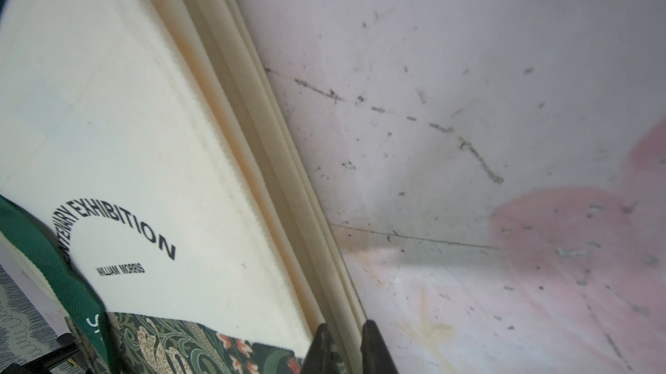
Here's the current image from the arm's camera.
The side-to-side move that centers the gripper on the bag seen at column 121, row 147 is 0.095 m left.
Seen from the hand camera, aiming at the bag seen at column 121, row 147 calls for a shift up.
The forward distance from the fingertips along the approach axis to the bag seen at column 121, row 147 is 0.040 m.
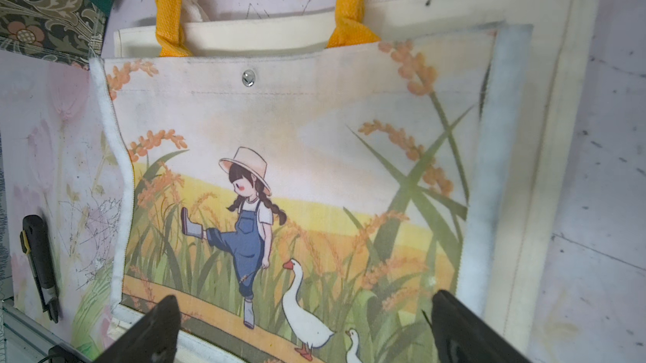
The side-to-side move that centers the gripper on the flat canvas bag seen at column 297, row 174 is 0.005 m left.
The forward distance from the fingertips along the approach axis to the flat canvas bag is 0.103 m.
